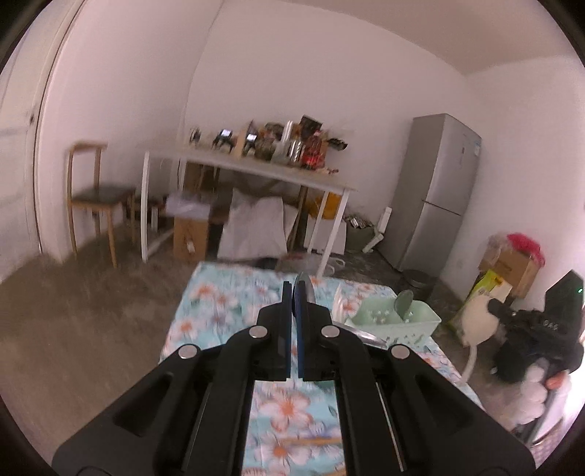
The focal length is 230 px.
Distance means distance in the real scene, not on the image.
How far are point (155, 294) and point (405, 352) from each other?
125.2 cm

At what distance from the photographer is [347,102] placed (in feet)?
6.80

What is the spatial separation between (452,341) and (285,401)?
1534mm

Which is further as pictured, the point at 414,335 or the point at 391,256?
the point at 391,256

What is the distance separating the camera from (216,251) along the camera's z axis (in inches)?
62.60

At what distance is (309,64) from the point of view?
1.93 m

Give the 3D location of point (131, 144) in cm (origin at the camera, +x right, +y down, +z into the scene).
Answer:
(-138.1, -74.6, 143.0)

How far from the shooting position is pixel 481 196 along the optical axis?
169.4 centimetres

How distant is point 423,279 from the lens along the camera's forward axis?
1.58m

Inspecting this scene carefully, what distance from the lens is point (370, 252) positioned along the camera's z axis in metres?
2.40

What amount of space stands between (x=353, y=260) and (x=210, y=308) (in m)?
1.85

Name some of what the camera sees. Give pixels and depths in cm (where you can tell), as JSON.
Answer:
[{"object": "metal spoon", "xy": [360, 335]}, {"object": "green spoon", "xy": [404, 302], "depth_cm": 33.0}, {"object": "white spoon", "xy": [475, 324], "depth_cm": 106.7}, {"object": "floral cloth", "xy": [219, 304], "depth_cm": 41.4}]

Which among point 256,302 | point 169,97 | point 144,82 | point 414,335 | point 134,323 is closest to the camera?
point 414,335

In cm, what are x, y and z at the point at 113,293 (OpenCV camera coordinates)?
(-95.0, 32.1, 86.8)

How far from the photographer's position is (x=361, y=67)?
76.13 inches

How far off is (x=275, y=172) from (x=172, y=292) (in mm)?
842

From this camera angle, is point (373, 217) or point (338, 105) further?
point (373, 217)

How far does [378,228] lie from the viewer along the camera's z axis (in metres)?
2.36
